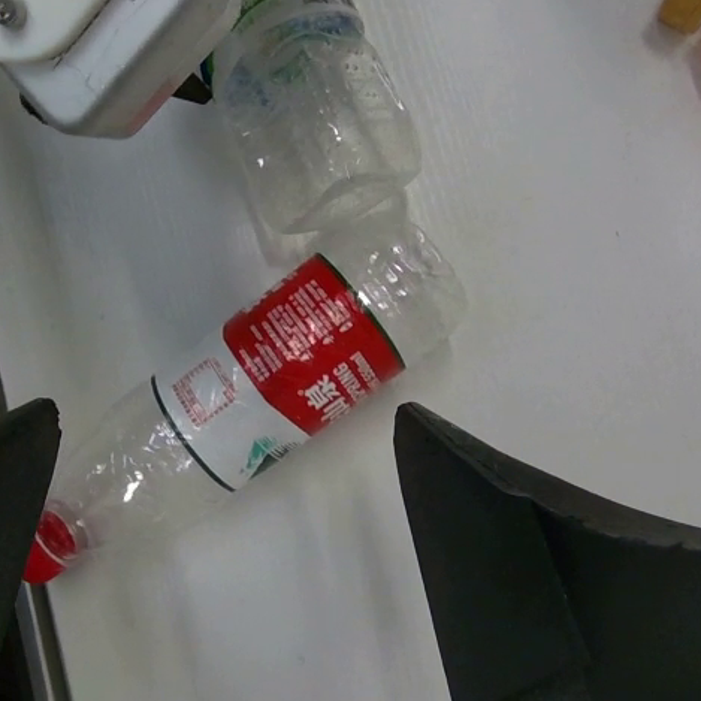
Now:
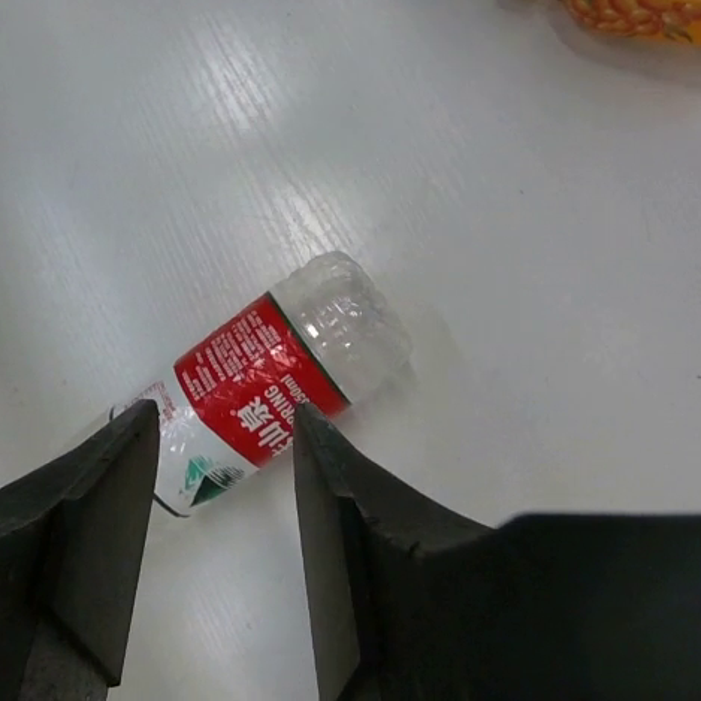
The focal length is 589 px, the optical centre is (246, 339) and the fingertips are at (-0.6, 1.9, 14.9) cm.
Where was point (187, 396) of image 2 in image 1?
[249, 376]
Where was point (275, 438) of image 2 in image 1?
[336, 412]
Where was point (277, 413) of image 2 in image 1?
[343, 389]
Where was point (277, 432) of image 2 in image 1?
[339, 406]
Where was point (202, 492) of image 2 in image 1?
[260, 468]
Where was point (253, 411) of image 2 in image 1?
[320, 390]
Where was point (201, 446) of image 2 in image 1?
[265, 427]
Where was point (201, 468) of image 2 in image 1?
[264, 448]
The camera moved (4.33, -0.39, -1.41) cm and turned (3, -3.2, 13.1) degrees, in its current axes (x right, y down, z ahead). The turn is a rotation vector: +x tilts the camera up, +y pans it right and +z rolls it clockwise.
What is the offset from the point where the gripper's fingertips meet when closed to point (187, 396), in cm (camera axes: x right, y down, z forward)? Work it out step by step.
Same point in image 1: (249, 376)
Lens distortion: small
Without the rotation = (249, 376) rotated by (-3, 3.2, -13.1) degrees = (294, 402)
Shift in x = 294 − 187 = 107 px
Pixels from centre = 294 − 246 = 48 px
Depth = (focal length × move right − pixels from centre × move ahead) / shift = (589 × 4.33 − 48 × (-1.41)) / 107 = (2550.37 − (-67.68)) / 107 = 2618.05 / 107 = 24.5 cm
Right of the camera = (x − centre x) × depth / focal length = (187 − 246) × 24.5 / 589 = -2.5 cm
Down from the camera = (y − centre y) × depth / focal length = (396 − 339) × 24.5 / 589 = 2.4 cm
Offset = (right, down, depth) − fingertips = (-2.5, 2.4, 24.5) − (-0.6, 1.9, 14.9) = (-1.9, 0.5, 9.6) cm
Would closing now pinch that exact spot? no
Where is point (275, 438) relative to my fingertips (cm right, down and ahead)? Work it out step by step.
Same point in image 1: (336, 412)
Lens distortion: small
Without the rotation = (336, 412) rotated by (-3, 3.2, -13.1) degrees = (389, 418)
Shift in x = 389 − 275 = 114 px
Pixels from centre = 389 − 246 = 143 px
Depth = (focal length × move right − pixels from centre × move ahead) / shift = (589 × 4.33 − 143 × (-1.41)) / 114 = (2550.37 − (-201.63)) / 114 = 2752 / 114 = 24.1 cm
Right of the camera = (x − centre x) × depth / focal length = (275 − 246) × 24.1 / 589 = 1.2 cm
Down from the camera = (y − centre y) × depth / focal length = (438 − 339) × 24.1 / 589 = 4.1 cm
Offset = (right, down, depth) − fingertips = (1.2, 4.1, 24.1) − (-0.6, 1.9, 14.9) = (1.8, 2.2, 9.2) cm
Would closing now pinch that exact spot? no
